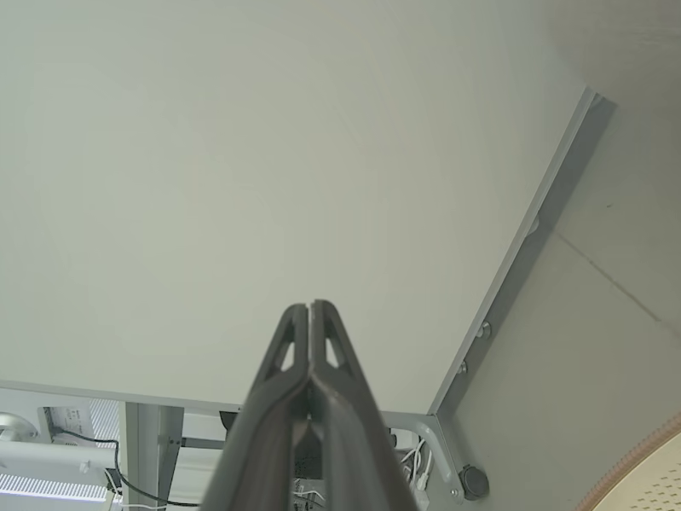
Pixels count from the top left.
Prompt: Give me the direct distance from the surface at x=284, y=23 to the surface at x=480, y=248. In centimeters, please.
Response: 48.7 cm

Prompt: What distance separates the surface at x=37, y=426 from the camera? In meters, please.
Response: 1.090 m

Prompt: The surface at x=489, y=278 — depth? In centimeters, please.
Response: 80.6 cm

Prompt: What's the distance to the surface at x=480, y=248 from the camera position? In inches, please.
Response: 30.4 in

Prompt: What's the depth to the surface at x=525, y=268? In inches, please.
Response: 33.5 in

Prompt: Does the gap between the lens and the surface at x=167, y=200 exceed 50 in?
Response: no

